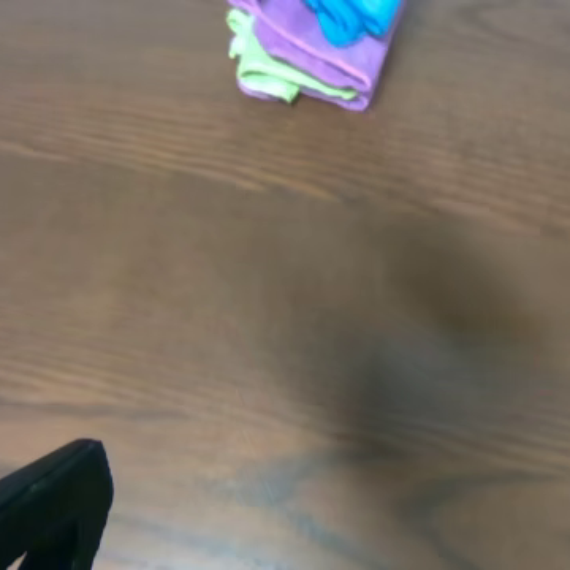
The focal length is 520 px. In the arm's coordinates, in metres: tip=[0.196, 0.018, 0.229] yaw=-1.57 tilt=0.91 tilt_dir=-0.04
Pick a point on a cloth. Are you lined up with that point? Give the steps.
Cloth: at (345, 68)
Where the gripper would land if lowered vertically: (314, 513)
Offset right in the picture ≈ 0.014 m
Offset up in the picture ≈ 0.314 m
Picture right, in the arm's axes = (cos(yaw), sin(yaw)) = (cos(-1.57), sin(-1.57)) = (0.001, -1.000)
Picture up, in the arm's axes = (-sin(yaw), cos(yaw)) = (1.000, 0.001)
Move = offset right × picture right + offset up × picture up = 0.014 × (0.001, -1.000) + 0.314 × (1.000, 0.001) = (0.314, -0.014) m
Target = tip + move = (0.196, 0.018) + (0.314, -0.014) = (0.510, 0.004) m
Length of the move = √(0.314² + (-0.014)²) = 0.314 m
Lined up (within 0.02 m)? 0.314 ≥ 0.02, so no
